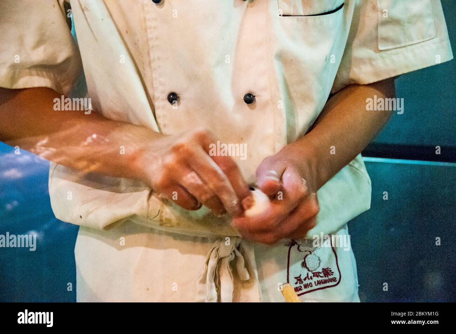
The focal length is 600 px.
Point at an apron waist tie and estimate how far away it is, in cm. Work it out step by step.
Location: (221, 271)
Opposite edges: (209, 301), (235, 236)
Size in pixels = √((235 - 209)² + (301 - 236)²) = 70 px
Real size ≈ 10.8 cm
Depth = focal length × real size / size in pixels = 600 × 10.8 / 70 = 92.6 cm
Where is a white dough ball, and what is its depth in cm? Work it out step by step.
Location: (258, 203)
Opposite edges: (251, 216), (263, 192)
Size in pixels = √((263 - 251)² + (216 - 192)²) = 27 px
Real size ≈ 3.8 cm
Depth = focal length × real size / size in pixels = 600 × 3.8 / 27 = 84.4 cm
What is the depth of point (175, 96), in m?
0.893
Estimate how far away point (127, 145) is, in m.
0.879
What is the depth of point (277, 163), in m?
0.884
